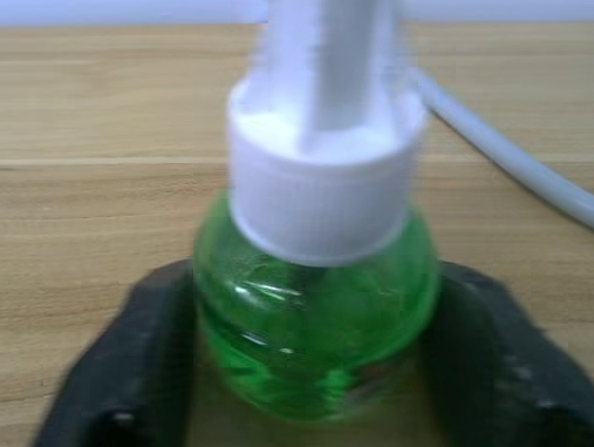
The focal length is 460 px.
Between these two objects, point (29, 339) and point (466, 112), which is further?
point (466, 112)

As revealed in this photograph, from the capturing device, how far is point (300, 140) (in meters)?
0.056

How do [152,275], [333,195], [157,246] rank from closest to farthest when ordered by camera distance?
1. [333,195]
2. [152,275]
3. [157,246]

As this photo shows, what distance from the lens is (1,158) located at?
0.469 ft

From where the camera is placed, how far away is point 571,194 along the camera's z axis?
0.414 ft

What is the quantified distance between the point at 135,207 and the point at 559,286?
4.28 inches

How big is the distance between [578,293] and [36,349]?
0.121 m

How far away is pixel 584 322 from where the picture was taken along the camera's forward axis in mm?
102

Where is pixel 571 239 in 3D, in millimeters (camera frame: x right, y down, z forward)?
(70, 4, 120)

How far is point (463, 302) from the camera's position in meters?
0.074

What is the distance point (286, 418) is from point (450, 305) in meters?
0.034

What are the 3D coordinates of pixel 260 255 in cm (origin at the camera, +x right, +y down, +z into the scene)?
(-0.5, 0.5, 6.9)

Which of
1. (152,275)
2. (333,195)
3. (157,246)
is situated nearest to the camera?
(333,195)

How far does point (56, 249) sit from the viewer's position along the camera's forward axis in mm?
114

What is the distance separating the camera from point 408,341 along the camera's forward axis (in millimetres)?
76

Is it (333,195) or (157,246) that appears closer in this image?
(333,195)

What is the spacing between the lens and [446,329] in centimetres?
7.7

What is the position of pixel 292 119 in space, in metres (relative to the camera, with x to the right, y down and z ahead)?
(-0.001, -0.013, 0.056)

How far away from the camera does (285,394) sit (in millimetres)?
75

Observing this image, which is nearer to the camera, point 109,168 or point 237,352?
point 237,352

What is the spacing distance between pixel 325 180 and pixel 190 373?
43 mm

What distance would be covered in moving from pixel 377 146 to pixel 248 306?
0.031 meters

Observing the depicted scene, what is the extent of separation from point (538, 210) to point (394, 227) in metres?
0.081
